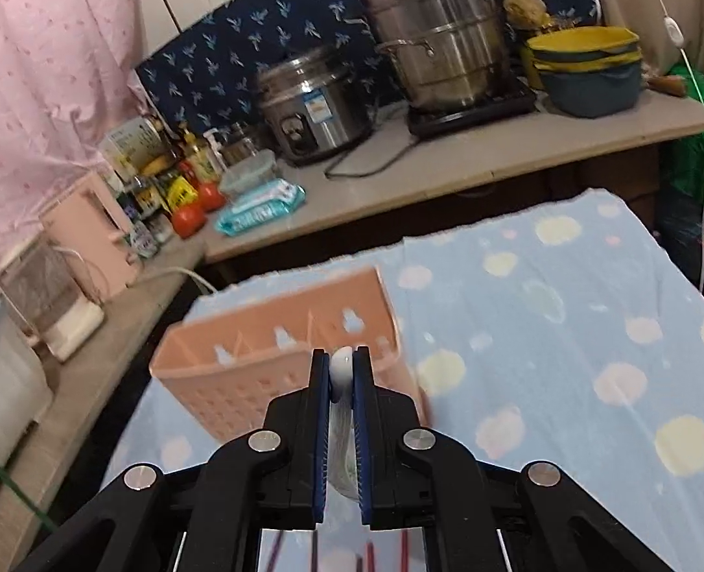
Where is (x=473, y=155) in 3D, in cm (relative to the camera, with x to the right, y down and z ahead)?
(21.8, -22.8, 66.6)

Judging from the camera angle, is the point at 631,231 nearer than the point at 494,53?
Yes

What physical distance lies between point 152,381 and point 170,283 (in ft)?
0.698

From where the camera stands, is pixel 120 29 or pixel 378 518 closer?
pixel 378 518

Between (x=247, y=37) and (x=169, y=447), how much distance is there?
1124 millimetres

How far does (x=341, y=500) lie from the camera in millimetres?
301

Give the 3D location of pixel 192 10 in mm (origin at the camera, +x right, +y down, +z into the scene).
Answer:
(-539, -930, 1049)

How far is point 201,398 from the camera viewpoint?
0.288 meters

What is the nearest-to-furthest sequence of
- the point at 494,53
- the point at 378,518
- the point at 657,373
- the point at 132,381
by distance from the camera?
the point at 378,518 → the point at 657,373 → the point at 132,381 → the point at 494,53

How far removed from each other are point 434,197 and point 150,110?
112.2 centimetres

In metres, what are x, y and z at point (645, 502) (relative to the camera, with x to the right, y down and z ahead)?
(0.207, 0.156, 0.195)

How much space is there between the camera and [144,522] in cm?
5.3

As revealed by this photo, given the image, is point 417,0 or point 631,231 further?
point 417,0

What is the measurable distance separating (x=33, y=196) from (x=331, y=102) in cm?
78.6

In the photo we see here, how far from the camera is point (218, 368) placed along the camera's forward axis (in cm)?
25.8

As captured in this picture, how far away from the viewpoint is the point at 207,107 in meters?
1.202

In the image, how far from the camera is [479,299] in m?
0.428

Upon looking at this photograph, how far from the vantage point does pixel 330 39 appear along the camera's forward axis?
3.288 feet

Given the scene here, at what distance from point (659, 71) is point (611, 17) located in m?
0.198

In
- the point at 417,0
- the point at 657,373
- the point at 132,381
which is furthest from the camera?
the point at 417,0

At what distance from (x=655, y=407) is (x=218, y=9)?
1.341 metres

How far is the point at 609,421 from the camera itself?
258 millimetres

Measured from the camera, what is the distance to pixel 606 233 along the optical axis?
421 mm
